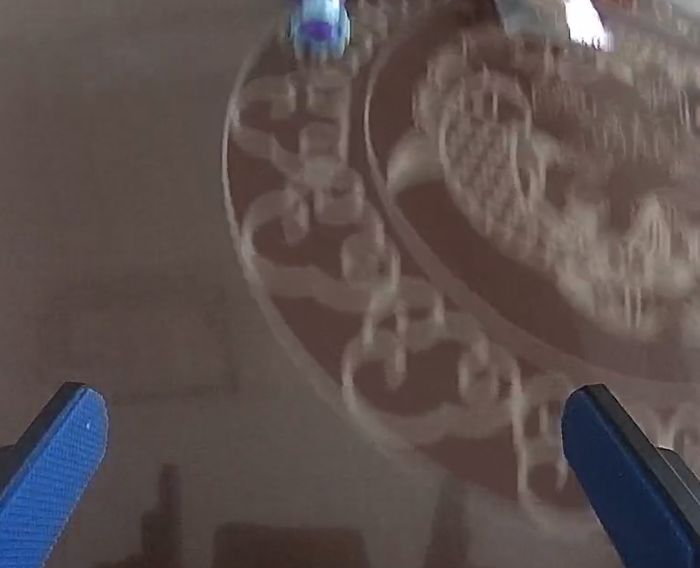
Between the surface at (381, 181) and the surface at (601, 482), how far is it?
1) 13 cm
2) 6 cm
3) 19 cm
4) 9 cm
=> 1)
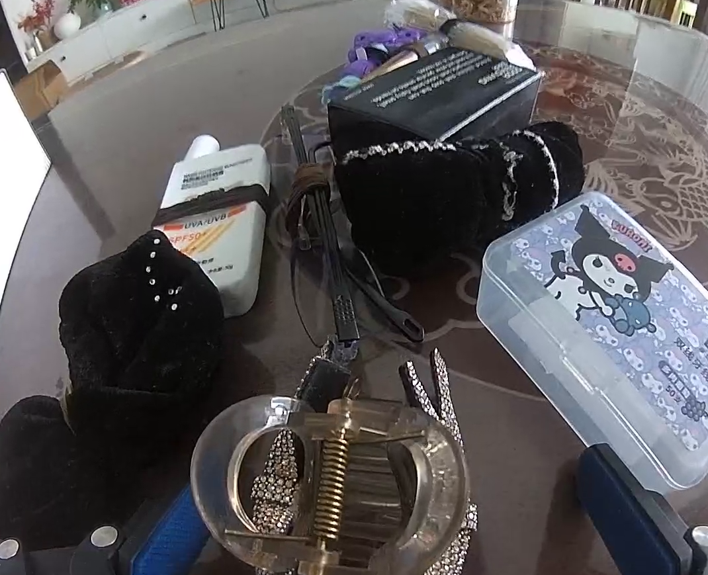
Between the surface at (305, 46) and the surface at (654, 155), how far is it?
1) 19 cm
2) 28 cm
3) 9 cm
4) 13 cm
=> 2)
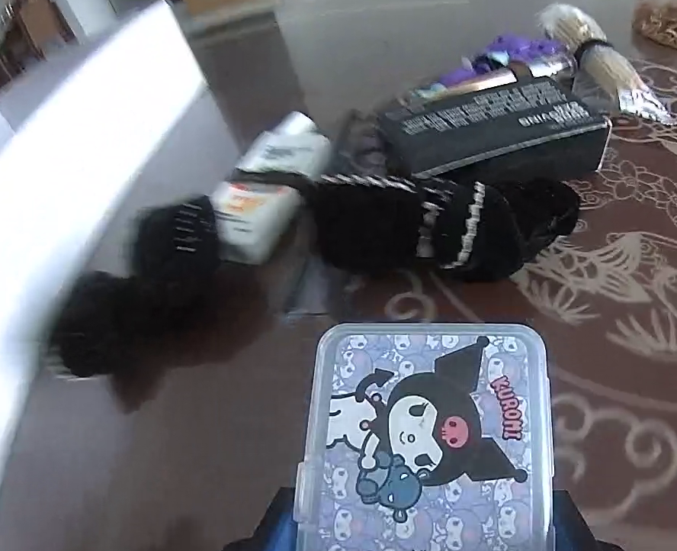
Between the surface at (346, 408) and the surface at (496, 320), how far is it?
1) 15 cm
2) 9 cm
=> 2)
